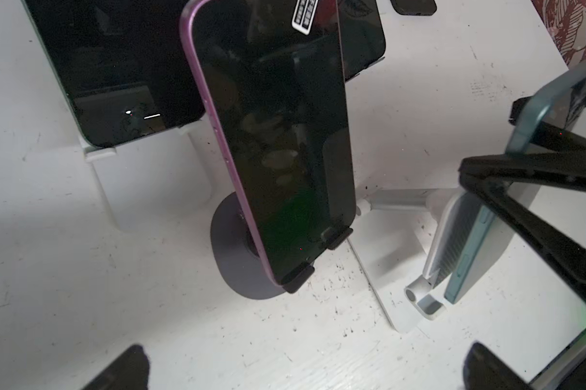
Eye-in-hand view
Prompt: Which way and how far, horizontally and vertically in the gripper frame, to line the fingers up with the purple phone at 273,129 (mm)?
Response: left 12 mm; up 38 mm

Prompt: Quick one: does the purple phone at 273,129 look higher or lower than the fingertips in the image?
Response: higher

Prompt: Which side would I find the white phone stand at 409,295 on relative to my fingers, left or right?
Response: right

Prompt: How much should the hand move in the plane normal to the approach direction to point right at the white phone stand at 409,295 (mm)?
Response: right 80 mm; down 98 mm

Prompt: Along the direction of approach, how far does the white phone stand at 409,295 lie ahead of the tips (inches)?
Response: 5 in

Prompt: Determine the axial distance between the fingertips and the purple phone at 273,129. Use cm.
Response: 8 cm

